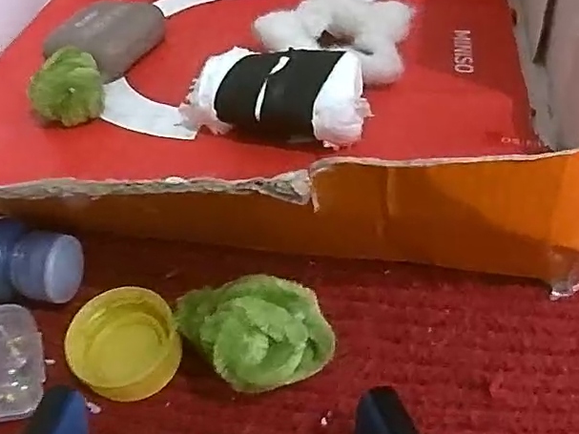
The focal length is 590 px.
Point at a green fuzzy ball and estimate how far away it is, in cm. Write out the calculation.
Pixel: (257, 333)
Opposite edges: (197, 350), (323, 314)
Size in pixels = sqrt((323 - 197)^2 + (350 - 314)^2) = 131 px
Actual size ≈ 2.9 cm
Distance from the camera = focal length * actual size / size in pixels = 590 * 2.9 / 131 = 13.1 cm
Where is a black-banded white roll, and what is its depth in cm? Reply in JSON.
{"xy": [285, 94], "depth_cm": 18.4}
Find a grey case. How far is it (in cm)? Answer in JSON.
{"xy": [109, 28], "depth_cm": 24.6}
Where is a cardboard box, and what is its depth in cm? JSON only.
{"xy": [414, 223], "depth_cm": 13.1}
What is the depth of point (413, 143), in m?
0.18
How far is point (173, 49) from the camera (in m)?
0.26
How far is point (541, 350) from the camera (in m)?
0.14
